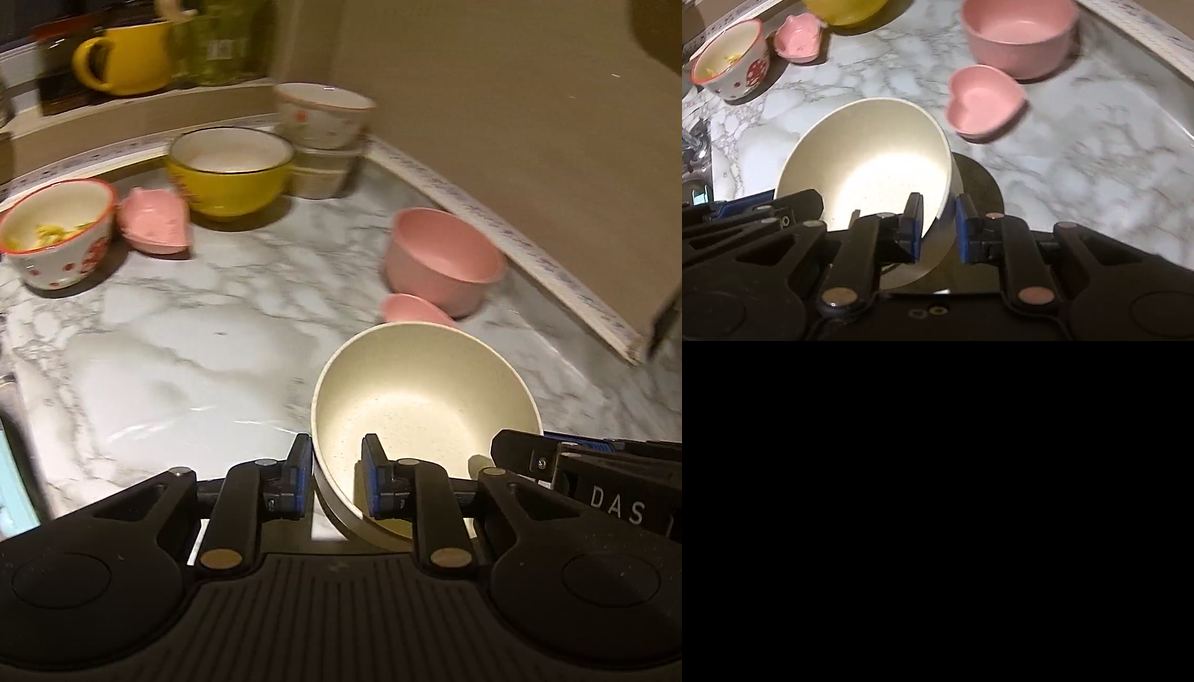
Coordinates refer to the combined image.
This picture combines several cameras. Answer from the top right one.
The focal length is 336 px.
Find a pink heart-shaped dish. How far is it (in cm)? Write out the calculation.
Location: (985, 104)
Endpoints: (951, 126), (1007, 74)
Apparent span = sqrt((1007 - 951)^2 + (126 - 74)^2) = 76 px
Real span ≈ 6.9 cm
Distance from the camera = focal length * real span / apparent span = 336 * 6.9 / 76 = 30.5 cm
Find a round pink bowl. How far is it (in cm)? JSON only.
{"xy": [1019, 29], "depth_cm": 35.4}
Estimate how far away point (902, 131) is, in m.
0.19
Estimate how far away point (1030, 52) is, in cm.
27.5
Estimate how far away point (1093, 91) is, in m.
0.30
